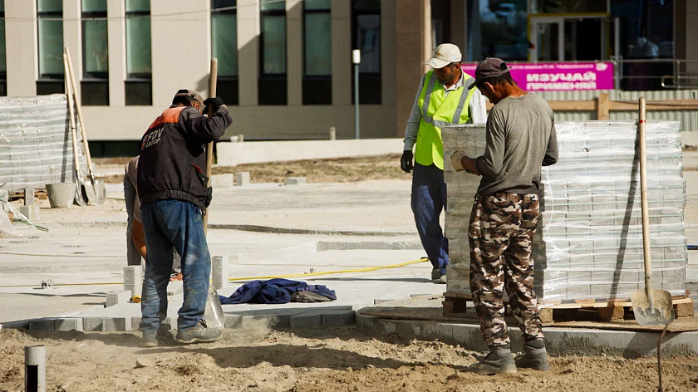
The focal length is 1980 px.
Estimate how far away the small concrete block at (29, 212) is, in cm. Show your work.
Endpoints: (19, 211), (40, 211)
True span ≈ 34.1 cm
Span in pixels = 40 - 19 = 21 px
Depth = focal length × true span / span in pixels = 1980 × 34.1 / 21 = 3215.1 cm
